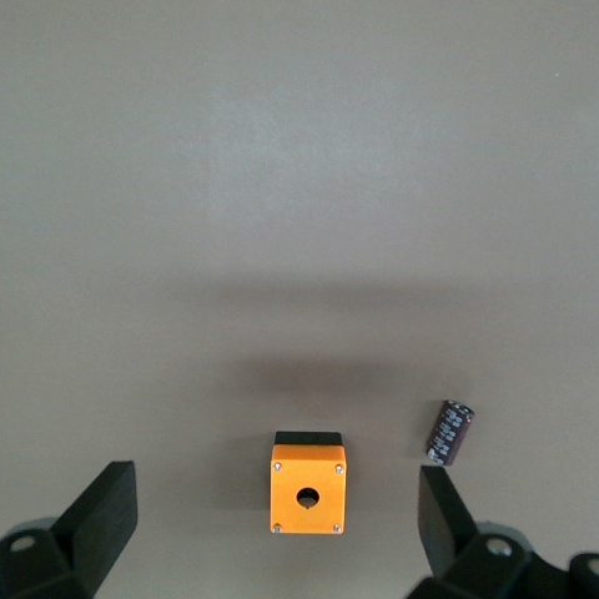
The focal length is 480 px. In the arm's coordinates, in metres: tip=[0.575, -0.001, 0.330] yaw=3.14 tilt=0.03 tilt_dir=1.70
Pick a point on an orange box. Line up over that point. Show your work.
Orange box: at (308, 461)
Going straight down, the gripper lands at: (298, 311)
Gap right in the image ≈ 0.007 m
Gap up in the image ≈ -0.135 m
Image right, in the arm's axes = (cos(yaw), sin(yaw)) = (cos(3.14), sin(3.14)) = (-1.000, 0.002)
Image up, in the arm's axes = (-sin(yaw), cos(yaw)) = (-0.002, -1.000)
Move = gap right * image right + gap up * image up = 0.007 * (-1.000, 0.002) + (-0.135) * (-0.002, -1.000) = (-0.007, 0.135) m
New position = tip + move = (0.575, -0.001) + (-0.007, 0.135) = (0.568, 0.134) m
Length of the move = sqrt((-0.007)^2 + 0.135^2) = 0.135 m
Lined up before the move (within 0.02 m)? 0.135 >= 0.02, so no
